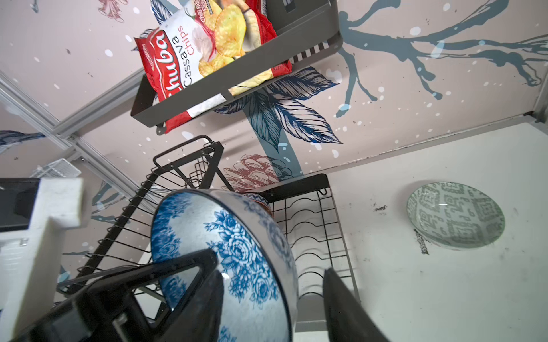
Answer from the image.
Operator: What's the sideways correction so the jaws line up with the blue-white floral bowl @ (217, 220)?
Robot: Left by 45 mm
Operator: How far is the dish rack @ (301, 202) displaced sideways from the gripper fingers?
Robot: Right by 80 mm
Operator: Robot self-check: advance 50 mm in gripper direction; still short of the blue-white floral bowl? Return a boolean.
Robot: True
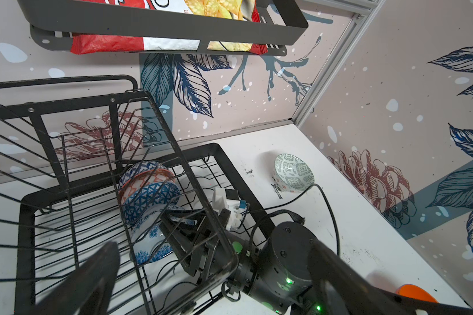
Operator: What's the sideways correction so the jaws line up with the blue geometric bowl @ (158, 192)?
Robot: Left by 94 mm
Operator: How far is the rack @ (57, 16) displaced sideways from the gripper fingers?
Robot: Left by 147 mm
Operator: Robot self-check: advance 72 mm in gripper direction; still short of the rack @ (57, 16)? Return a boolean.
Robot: True
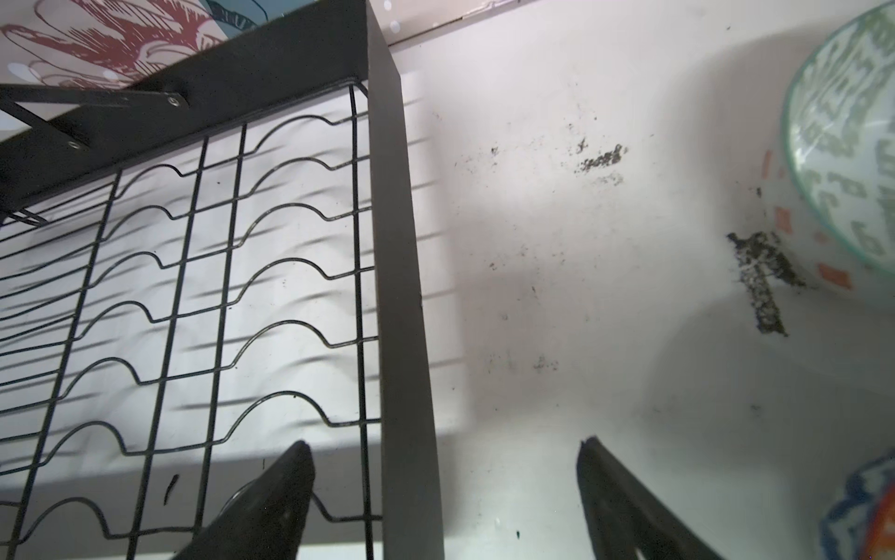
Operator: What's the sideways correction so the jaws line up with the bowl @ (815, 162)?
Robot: Right by 166 mm
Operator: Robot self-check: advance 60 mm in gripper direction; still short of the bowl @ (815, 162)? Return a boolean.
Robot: True
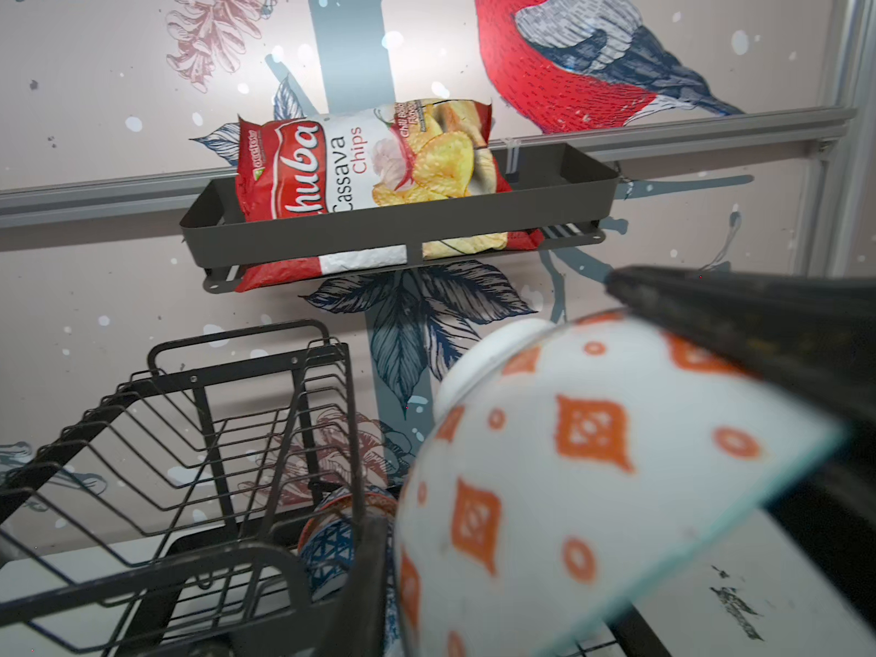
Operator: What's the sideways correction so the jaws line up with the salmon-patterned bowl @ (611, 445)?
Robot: Right by 29 mm
